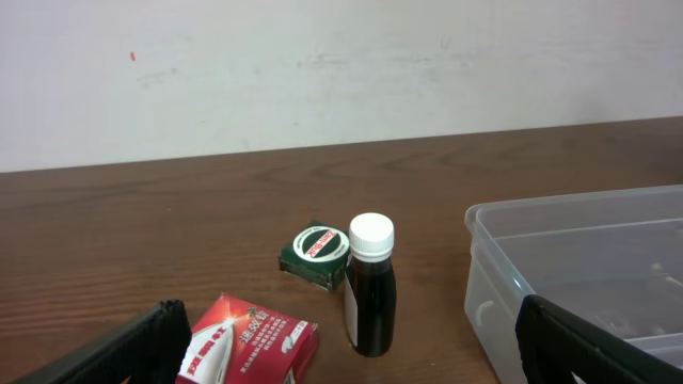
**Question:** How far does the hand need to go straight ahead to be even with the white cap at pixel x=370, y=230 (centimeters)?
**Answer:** 12.1 centimeters

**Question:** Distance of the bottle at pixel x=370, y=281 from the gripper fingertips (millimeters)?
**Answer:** 143 millimeters

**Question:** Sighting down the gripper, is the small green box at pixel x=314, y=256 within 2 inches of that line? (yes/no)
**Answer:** no

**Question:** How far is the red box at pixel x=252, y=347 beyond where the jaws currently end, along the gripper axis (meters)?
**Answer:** 0.097 meters

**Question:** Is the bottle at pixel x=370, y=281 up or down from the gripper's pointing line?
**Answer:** down

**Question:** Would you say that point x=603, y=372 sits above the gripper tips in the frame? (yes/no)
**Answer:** no

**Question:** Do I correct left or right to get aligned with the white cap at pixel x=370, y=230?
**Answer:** right

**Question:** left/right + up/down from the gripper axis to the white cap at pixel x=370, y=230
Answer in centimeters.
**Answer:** right 1.8 centimeters and down 4.9 centimeters

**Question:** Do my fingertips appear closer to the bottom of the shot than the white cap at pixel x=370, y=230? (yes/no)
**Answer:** yes

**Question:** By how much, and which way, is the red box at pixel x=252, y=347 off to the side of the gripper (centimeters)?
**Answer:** left 6.3 centimeters

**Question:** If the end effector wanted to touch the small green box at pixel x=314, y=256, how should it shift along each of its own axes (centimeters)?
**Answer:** left 2.9 centimeters, down 13.0 centimeters and forward 20.3 centimeters

